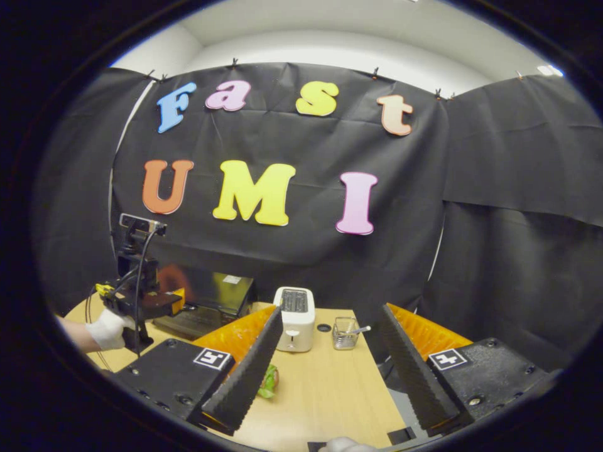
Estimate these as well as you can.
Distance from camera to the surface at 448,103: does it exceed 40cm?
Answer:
Yes
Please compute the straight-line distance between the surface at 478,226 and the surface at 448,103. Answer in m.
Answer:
~0.912m
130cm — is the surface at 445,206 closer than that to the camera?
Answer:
Yes
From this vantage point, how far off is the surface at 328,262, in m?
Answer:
~0.852m
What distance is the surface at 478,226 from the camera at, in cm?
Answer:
~55.5cm
